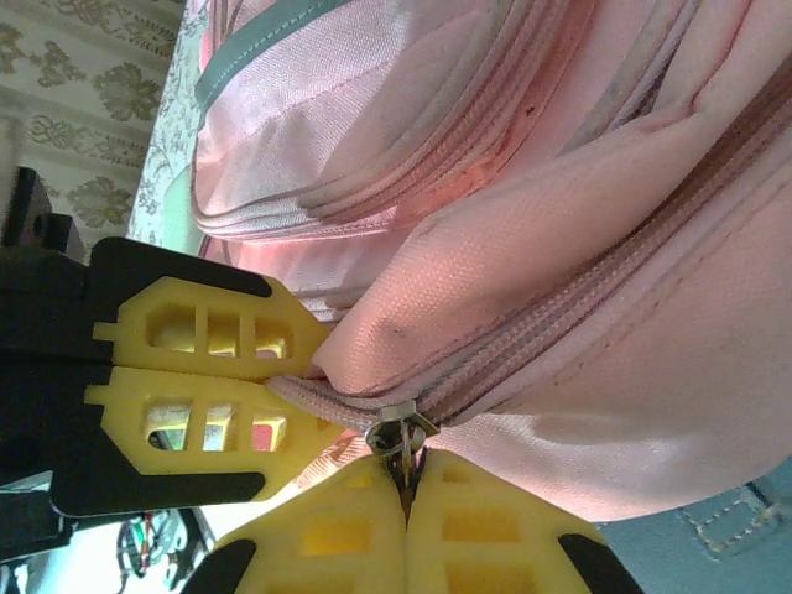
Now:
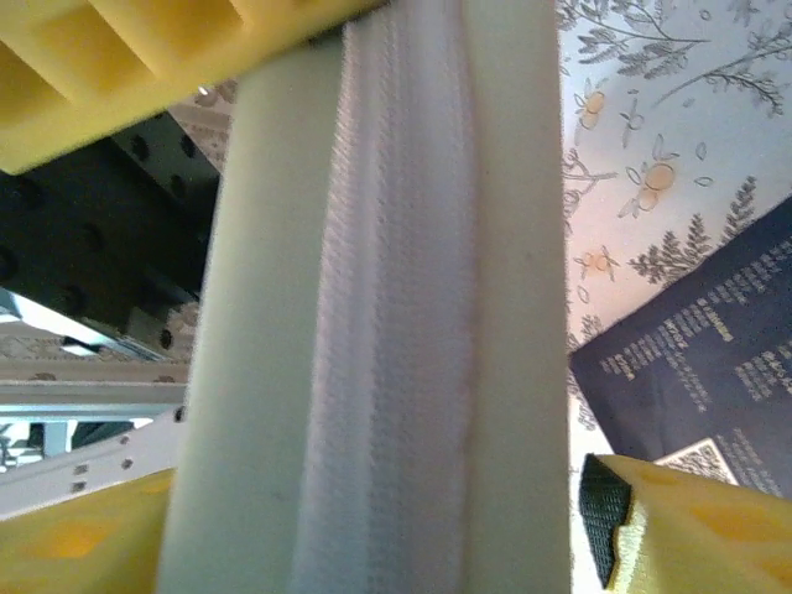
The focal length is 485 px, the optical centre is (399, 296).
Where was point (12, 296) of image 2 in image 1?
moved
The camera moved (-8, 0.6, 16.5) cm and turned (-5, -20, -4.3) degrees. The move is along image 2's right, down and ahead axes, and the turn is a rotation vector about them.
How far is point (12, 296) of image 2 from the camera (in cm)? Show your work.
Match in image 1: it moved, so can't triangulate
Depth ~ 8.8 cm
